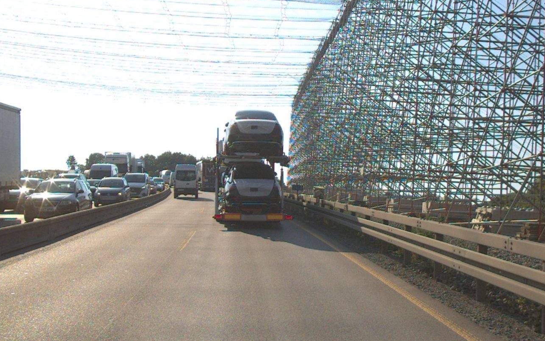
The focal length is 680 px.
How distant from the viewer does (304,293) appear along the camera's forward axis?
9488 mm

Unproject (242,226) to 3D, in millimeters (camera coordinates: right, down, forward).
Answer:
(-992, 1775, 22547)

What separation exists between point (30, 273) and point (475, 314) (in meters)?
6.97

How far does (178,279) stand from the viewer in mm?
10532

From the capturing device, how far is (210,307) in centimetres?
831

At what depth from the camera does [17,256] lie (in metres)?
13.5

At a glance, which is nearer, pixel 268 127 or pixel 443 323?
pixel 443 323

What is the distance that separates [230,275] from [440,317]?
425cm

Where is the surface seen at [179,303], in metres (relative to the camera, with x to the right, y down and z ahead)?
(-1.16, 1.56, 8.43)

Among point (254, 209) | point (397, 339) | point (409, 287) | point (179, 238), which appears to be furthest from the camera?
point (254, 209)

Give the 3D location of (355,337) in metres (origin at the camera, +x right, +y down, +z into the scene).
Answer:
(0.83, 1.59, 6.85)

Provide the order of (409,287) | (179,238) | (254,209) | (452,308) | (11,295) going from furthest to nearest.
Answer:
(254,209) > (179,238) > (409,287) > (11,295) > (452,308)

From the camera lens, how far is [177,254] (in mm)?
14058

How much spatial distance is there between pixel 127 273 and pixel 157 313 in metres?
3.49

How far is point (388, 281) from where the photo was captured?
1064 centimetres

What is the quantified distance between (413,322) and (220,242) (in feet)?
32.3

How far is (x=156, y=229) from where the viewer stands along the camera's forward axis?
68.4ft

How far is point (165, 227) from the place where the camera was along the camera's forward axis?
864 inches

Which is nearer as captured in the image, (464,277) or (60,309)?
(60,309)

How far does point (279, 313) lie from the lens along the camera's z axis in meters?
8.04

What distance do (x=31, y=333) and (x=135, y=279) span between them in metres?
3.89

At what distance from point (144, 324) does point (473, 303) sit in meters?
4.23
